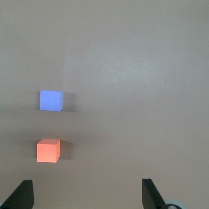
tool tip to the purple block seen at 50,101 along axis: 0.405 m.
gripper lateral delta to the purple block seen at 50,101: Left by 0.134 m.
